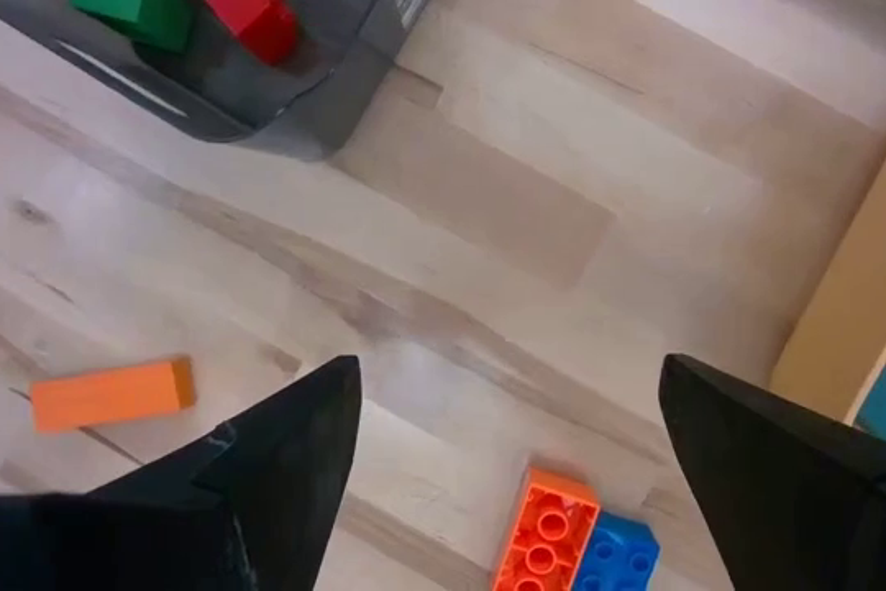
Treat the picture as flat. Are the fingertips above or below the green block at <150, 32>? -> below
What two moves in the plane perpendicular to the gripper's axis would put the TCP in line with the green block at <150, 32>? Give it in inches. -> left by 5.9, then up by 3.2
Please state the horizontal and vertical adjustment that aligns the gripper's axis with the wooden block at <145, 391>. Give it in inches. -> left by 6.5, then down by 2.9
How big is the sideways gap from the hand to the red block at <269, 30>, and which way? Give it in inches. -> left by 3.9
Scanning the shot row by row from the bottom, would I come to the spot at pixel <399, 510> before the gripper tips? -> yes
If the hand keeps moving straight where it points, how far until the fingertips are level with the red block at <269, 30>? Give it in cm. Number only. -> 15.5
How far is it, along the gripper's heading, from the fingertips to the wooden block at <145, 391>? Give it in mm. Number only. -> 120
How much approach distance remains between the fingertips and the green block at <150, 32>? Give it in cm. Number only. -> 15.3
